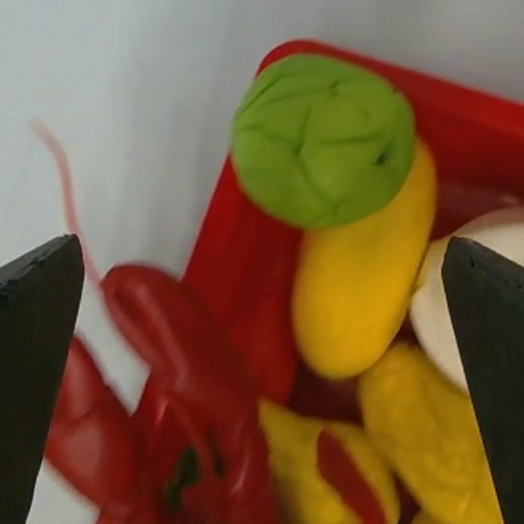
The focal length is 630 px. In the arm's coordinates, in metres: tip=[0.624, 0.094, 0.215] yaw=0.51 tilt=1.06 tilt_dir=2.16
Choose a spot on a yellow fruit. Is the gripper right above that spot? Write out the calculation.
Yellow fruit: pixel (360, 265)
Going straight down, the gripper lands at: (309, 267)
Offset right in the picture ~ 0.022 m
Offset up in the picture ~ 0.000 m
Picture right, in the arm's axes = (cos(yaw), sin(yaw)) = (cos(0.51), sin(0.51)) = (0.873, 0.488)
Picture up, in the arm's axes = (-sin(yaw), cos(yaw)) = (-0.488, 0.873)
Move = offset right * picture right + offset up * picture up = 0.022 * (0.873, 0.488) + 0.000 * (-0.488, 0.873) = (0.019, 0.011) m
Target = tip + move = (0.624, 0.094) + (0.019, 0.011) = (0.643, 0.105) m
Distance to move = sqrt(0.019**2 + 0.011**2) = 0.022 m
Lined up (within 0.02 m)? 0.022 >= 0.02, so no
